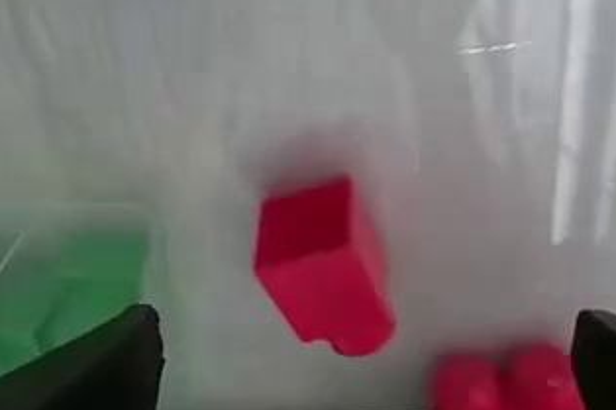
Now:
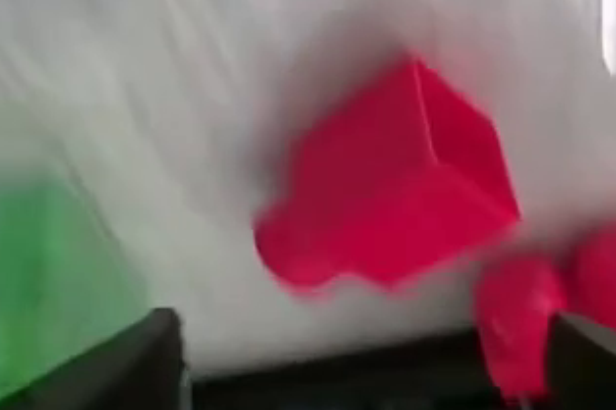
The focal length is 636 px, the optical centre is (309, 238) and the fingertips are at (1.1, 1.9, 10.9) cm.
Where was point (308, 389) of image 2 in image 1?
out of view
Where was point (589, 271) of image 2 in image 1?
[517, 377]
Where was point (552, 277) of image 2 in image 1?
[491, 378]
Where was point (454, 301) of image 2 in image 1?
[415, 385]
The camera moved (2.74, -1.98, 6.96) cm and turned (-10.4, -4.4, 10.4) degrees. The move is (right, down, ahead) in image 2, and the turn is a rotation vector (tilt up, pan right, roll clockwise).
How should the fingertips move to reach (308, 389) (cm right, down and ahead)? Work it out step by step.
In image 1: out of view, so can't triangulate
Estimated depth ≈ 27.1 cm
Right of the camera = (x − centre x) × depth / focal length = (308 − 309) × 27.1 / 636 = 0.0 cm
Down from the camera = (y − centre y) × depth / focal length = (389 − 238) × 27.1 / 636 = 6.4 cm
Offset = (right, down, depth) − fingertips = (0.0, 6.4, 27.1) − (1.1, 1.9, 10.9) = (-1.1, 4.5, 16.2) cm
Between the fingers? no
